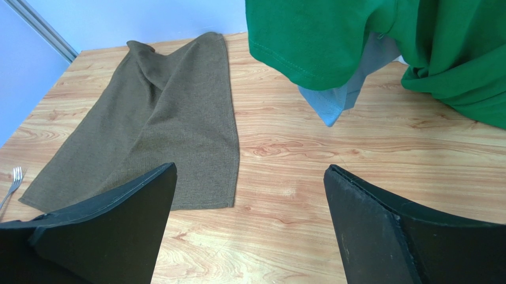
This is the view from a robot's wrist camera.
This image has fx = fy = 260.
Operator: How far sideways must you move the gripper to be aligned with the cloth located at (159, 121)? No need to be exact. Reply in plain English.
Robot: The lateral shift required before the jaws line up with the cloth located at (159, 121) is 186 mm left.
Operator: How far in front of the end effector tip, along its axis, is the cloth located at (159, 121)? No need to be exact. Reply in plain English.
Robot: The fingertips would draw even with the cloth located at (159, 121) after a forward move of 280 mm.
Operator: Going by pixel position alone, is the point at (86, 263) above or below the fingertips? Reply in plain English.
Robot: In the image, the point at (86, 263) is below the fingertips.
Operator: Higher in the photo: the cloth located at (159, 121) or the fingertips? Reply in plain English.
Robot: The cloth located at (159, 121) is higher in the photo.
